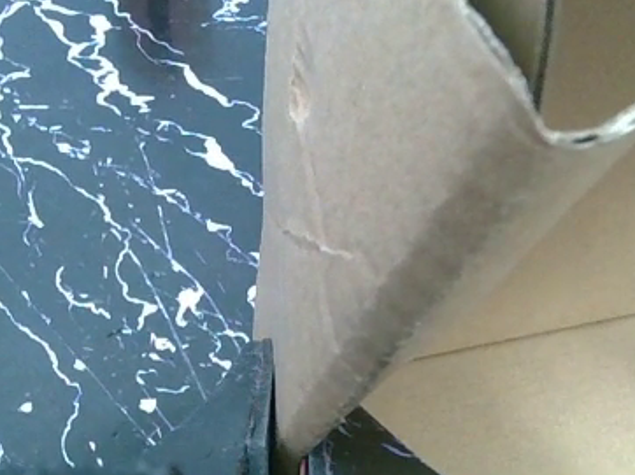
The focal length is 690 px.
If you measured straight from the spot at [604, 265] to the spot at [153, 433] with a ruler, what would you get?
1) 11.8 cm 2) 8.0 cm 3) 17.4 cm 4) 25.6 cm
3) 17.4 cm
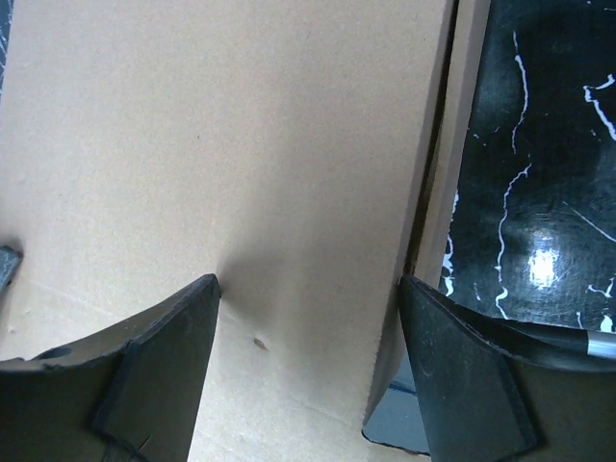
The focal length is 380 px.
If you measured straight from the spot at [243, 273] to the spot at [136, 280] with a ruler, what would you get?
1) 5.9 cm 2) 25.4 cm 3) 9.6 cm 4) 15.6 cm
1) 5.9 cm
